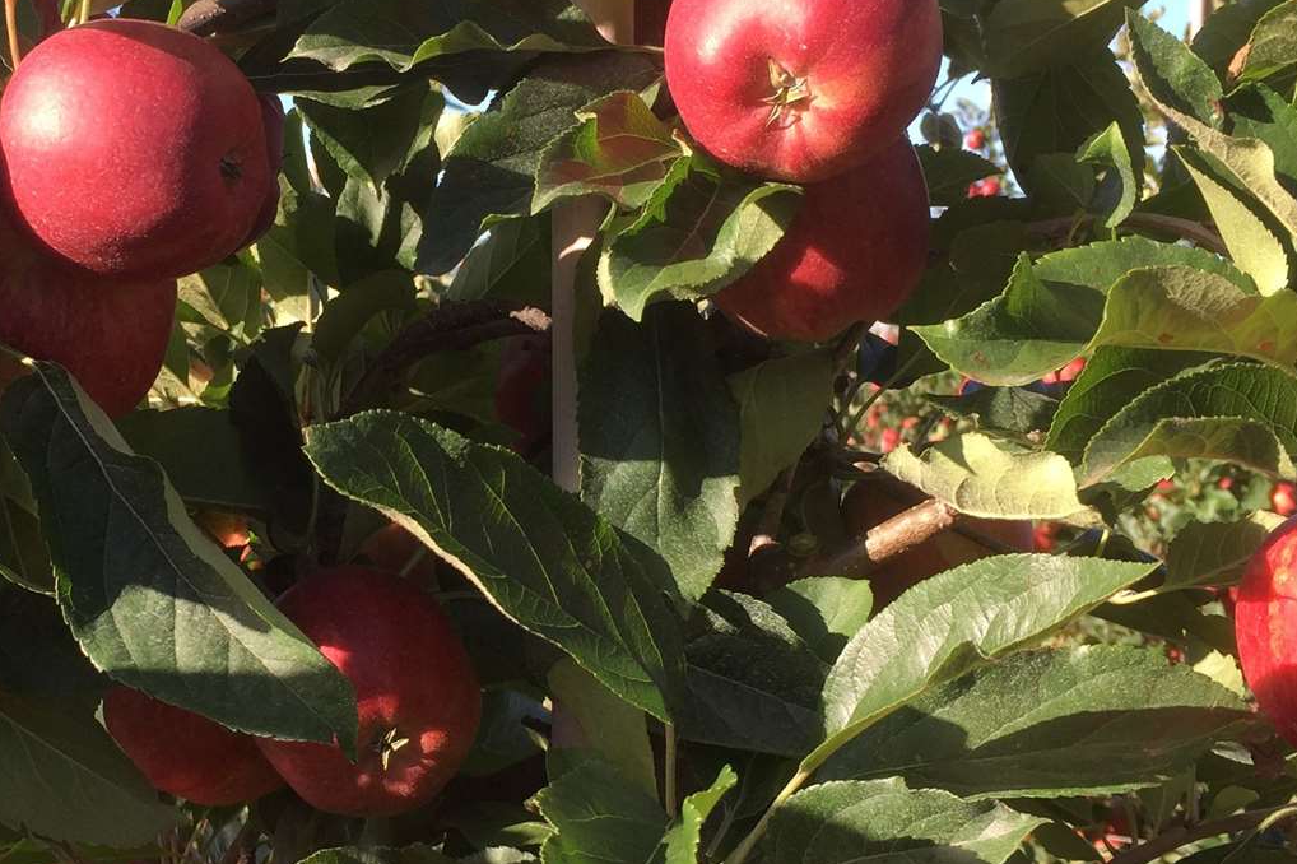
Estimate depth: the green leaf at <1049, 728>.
around 49.0 centimeters
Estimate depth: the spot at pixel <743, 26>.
around 48.3 centimeters
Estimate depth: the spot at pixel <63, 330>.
around 50.2 centimeters
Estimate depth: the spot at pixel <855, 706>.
around 50.0 centimeters
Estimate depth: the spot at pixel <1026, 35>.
around 57.2 centimeters
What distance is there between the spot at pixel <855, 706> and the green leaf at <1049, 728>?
around 4.3 centimeters
